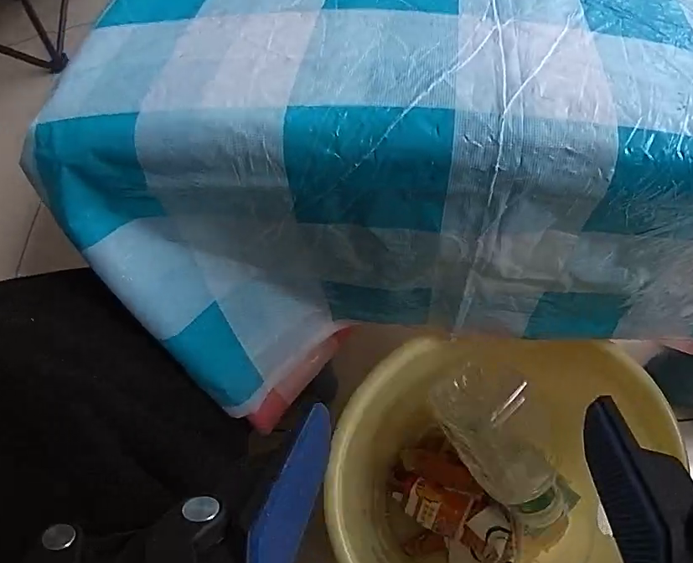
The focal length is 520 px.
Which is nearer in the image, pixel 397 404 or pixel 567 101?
pixel 567 101

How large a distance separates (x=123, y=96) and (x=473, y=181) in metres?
0.13

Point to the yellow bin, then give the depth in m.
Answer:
(364, 562), 0.264 m

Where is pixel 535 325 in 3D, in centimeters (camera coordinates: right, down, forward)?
(10.2, 2.4, 26.6)

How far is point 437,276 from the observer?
8.65 inches

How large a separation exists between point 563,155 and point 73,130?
176mm

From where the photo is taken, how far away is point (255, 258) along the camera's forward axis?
0.23 metres

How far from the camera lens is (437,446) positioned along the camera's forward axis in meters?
0.48

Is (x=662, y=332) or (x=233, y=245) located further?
(x=662, y=332)

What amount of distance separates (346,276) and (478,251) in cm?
6.4

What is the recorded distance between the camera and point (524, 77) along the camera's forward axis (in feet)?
0.52

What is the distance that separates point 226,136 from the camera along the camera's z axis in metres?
0.16

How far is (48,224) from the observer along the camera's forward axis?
2.357ft

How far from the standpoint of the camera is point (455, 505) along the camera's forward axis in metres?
0.45

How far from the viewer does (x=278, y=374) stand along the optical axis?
0.28 meters

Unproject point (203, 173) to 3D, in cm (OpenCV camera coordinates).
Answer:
(-5.1, -3.7, 17.3)

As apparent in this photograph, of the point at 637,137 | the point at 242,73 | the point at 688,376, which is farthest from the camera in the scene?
the point at 688,376

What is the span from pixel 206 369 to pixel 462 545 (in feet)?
1.09
